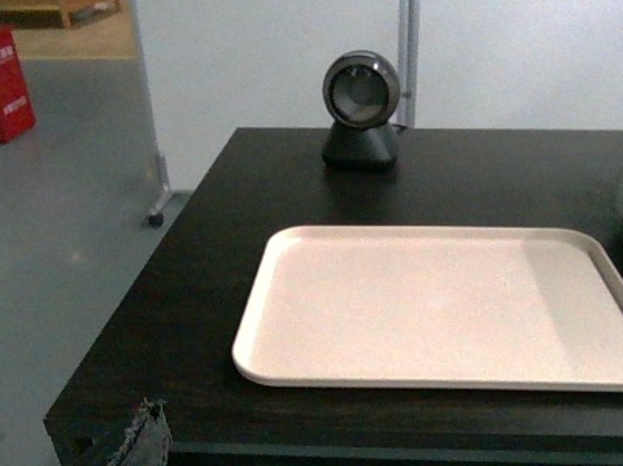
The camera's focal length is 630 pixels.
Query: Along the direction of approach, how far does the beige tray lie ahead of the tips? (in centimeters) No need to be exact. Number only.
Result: 34
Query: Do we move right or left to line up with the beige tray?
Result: right
